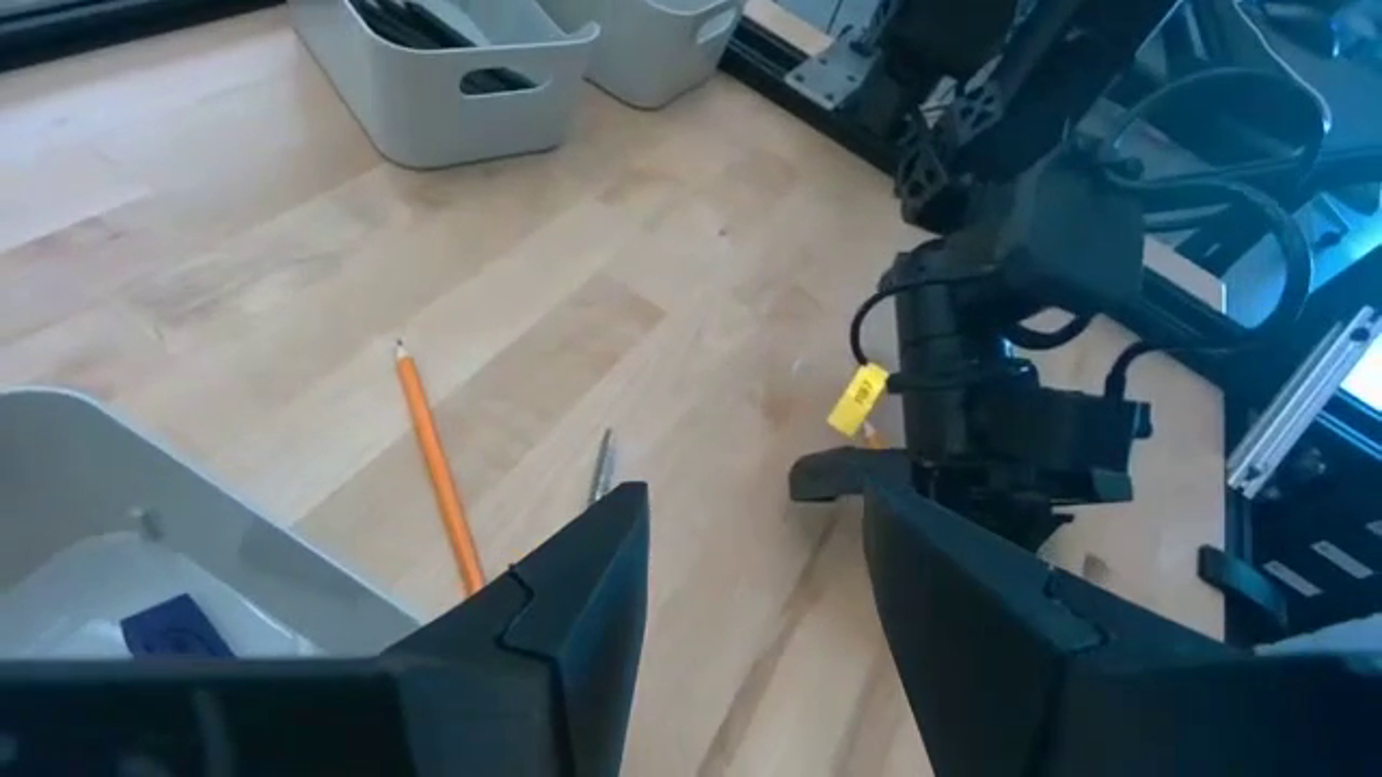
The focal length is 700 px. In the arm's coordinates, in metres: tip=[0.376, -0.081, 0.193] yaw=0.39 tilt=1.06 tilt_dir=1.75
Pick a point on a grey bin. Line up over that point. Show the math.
Grey bin: pixel (126, 532)
Spot straight below the gripper: (537, 762)
Offset right in the image ~ -0.161 m
Offset up in the image ~ 0.065 m
Image right, in the arm's axes = (cos(yaw), sin(yaw)) = (cos(0.39), sin(0.39)) = (0.925, 0.380)
Image up, in the arm's axes = (-sin(yaw), cos(yaw)) = (-0.380, 0.925)
Move = offset right * image right + offset up * image up = -0.161 * (0.925, 0.380) + 0.065 * (-0.380, 0.925) = (-0.174, -0.001) m
New position = tip + move = (0.376, -0.081) + (-0.174, -0.001) = (0.202, -0.082) m
Length of the move = sqrt((-0.174)**2 + (-0.001)**2) = 0.174 m
Lined up already (within 0.02 m)? 0.174 >= 0.02, so no
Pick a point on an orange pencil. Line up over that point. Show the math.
Orange pencil: pixel (428, 441)
Spot straight below the gripper: (537, 762)
Offset right in the image ~ -0.067 m
Offset up in the image ~ 0.126 m
Image right, in the arm's axes = (cos(yaw), sin(yaw)) = (cos(0.39), sin(0.39)) = (0.925, 0.380)
Image up, in the arm's axes = (-sin(yaw), cos(yaw)) = (-0.380, 0.925)
Move = offset right * image right + offset up * image up = -0.067 * (0.925, 0.380) + 0.126 * (-0.380, 0.925) = (-0.110, 0.091) m
New position = tip + move = (0.376, -0.081) + (-0.110, 0.091) = (0.266, 0.010) m
Length of the move = sqrt((-0.110)**2 + 0.091**2) = 0.143 m
Lined up already (within 0.02 m)? 0.143 >= 0.02, so no
